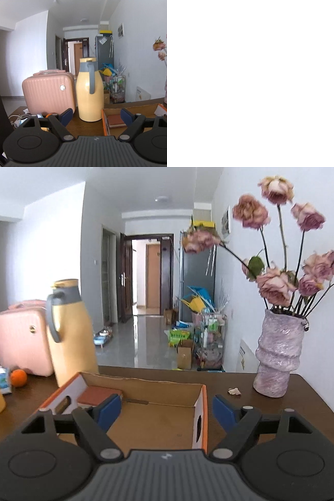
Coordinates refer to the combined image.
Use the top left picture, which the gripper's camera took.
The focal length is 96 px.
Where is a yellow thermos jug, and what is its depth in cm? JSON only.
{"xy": [90, 90], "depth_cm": 39.3}
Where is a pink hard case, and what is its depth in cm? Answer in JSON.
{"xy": [48, 92], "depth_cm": 43.6}
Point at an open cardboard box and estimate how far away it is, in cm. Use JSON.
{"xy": [136, 109], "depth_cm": 45.4}
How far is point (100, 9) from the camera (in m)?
2.25
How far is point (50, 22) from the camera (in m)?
2.25
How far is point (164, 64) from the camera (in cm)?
84.3
